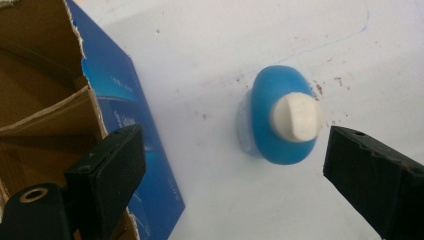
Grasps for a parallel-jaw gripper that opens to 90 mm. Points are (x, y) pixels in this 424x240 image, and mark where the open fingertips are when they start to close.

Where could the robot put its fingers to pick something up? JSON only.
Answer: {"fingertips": [[245, 110], [325, 110]]}

